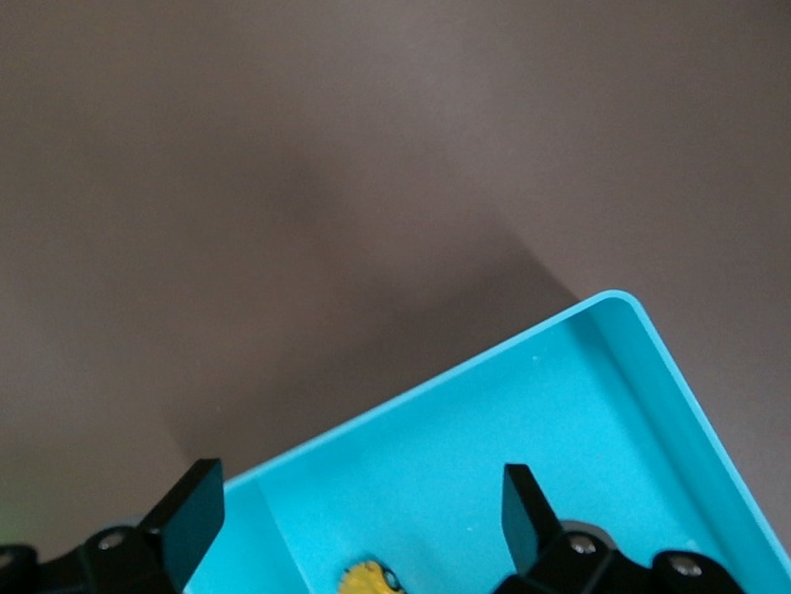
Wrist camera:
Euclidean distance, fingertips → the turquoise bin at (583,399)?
22.4 cm
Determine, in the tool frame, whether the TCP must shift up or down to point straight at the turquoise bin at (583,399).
down
